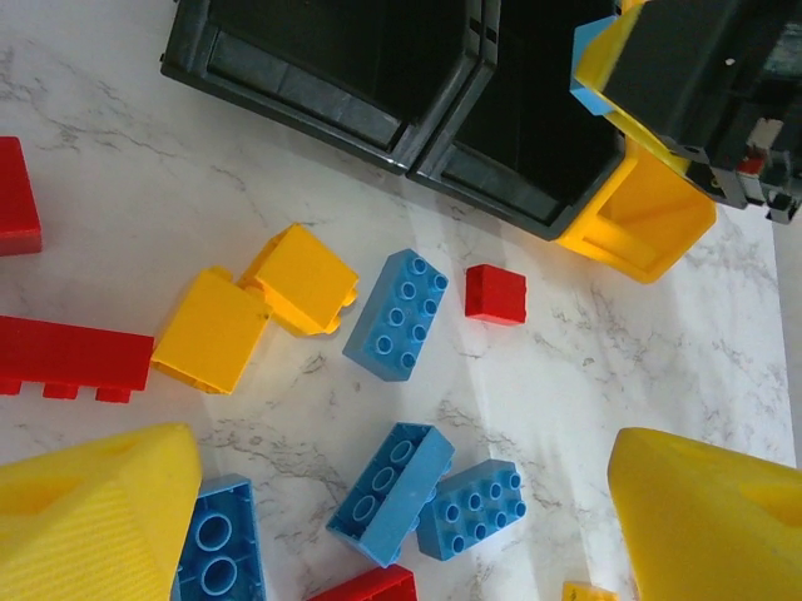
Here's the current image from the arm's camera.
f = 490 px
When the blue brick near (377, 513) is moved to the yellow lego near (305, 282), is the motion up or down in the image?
up

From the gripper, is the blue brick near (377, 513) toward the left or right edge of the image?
left

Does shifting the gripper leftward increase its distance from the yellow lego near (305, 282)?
no

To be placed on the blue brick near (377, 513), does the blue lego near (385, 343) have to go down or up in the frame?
down

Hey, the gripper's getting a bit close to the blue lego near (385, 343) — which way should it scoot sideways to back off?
right

